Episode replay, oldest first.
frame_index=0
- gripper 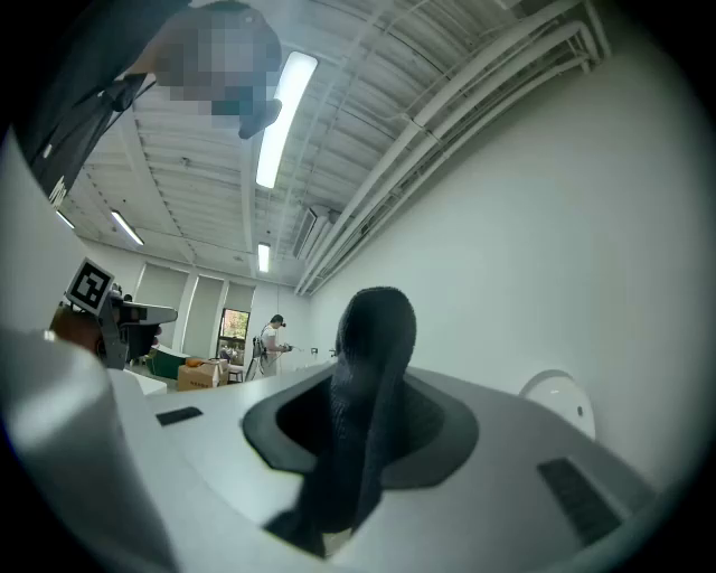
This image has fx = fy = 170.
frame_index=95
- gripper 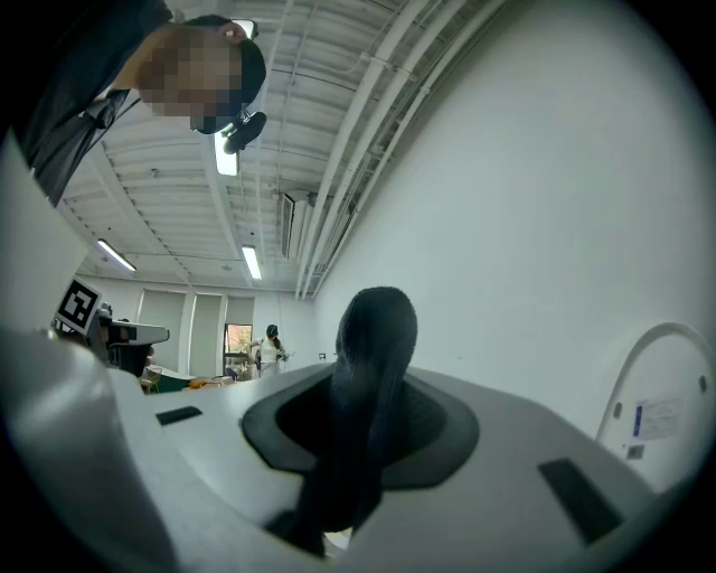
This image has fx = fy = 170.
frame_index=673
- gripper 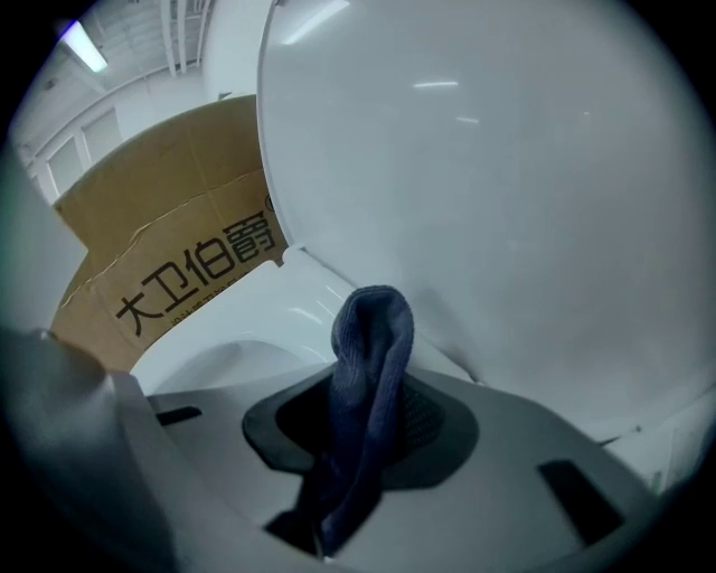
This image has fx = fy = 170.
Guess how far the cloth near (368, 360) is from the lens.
9 centimeters
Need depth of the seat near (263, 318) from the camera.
17 centimeters
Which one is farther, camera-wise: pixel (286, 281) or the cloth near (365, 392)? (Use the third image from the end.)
Pixel (286, 281)
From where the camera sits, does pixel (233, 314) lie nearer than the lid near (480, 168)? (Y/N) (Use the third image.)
N
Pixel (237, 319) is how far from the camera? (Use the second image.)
362 centimeters
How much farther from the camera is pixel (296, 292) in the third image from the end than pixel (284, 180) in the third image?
439 centimeters
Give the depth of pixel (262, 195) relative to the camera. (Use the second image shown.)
172 centimeters
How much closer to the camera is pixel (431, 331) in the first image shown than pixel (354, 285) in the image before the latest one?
81 centimeters
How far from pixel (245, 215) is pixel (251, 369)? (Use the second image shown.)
352 centimeters
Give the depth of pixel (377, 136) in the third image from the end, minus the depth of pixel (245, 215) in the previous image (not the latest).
-70 centimeters
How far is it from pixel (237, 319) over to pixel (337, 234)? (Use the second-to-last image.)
354 centimeters
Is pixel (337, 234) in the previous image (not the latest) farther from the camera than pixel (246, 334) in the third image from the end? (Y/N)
N
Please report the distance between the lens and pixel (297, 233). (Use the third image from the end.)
245 centimeters
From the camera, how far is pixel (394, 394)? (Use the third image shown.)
8 centimeters
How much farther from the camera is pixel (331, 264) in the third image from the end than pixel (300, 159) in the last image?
298 centimeters
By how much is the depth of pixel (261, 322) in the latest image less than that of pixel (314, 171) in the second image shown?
142 centimeters
